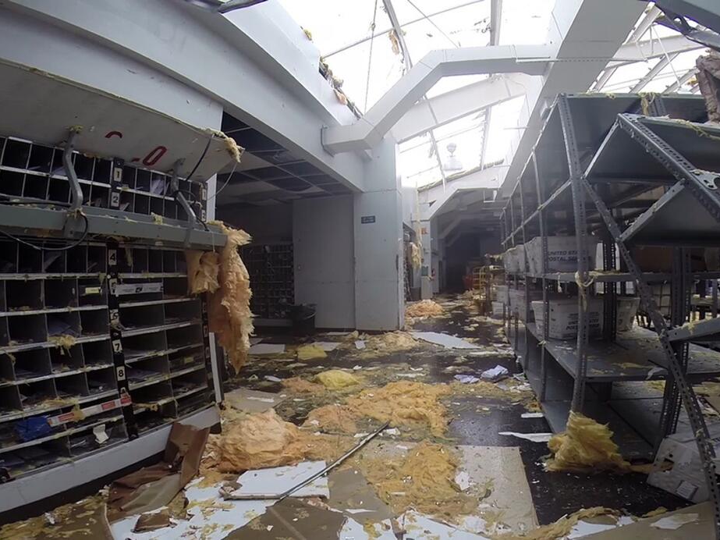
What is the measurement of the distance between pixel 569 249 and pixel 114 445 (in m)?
3.27

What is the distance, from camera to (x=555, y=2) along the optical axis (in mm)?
3870

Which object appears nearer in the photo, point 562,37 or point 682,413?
point 682,413

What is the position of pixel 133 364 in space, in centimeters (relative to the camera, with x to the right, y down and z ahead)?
(-147, 62, 272)

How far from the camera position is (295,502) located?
81.7 inches

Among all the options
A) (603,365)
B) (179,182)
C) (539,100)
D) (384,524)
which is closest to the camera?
(384,524)

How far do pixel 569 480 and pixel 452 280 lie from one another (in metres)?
19.8

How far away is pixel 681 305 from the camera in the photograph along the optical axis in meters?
2.00

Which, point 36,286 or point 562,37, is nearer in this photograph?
point 36,286

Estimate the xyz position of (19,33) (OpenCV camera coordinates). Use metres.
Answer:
(-1.68, -1.17, 2.10)

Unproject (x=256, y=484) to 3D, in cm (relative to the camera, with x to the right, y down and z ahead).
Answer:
(-57, 119, 227)

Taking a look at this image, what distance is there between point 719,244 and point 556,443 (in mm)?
1406

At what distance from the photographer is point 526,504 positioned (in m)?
1.97

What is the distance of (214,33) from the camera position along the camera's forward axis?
10.4 feet

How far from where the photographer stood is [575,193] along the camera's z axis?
232 cm

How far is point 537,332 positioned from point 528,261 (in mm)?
658

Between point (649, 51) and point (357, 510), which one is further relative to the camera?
point (649, 51)

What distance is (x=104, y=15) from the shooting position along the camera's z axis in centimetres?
235

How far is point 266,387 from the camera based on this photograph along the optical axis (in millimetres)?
4195

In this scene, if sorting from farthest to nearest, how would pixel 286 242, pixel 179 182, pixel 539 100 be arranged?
pixel 286 242
pixel 539 100
pixel 179 182

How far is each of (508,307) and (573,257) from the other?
3.18 meters

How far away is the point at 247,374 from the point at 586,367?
3.58 m

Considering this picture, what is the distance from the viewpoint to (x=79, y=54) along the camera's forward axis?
2325 millimetres
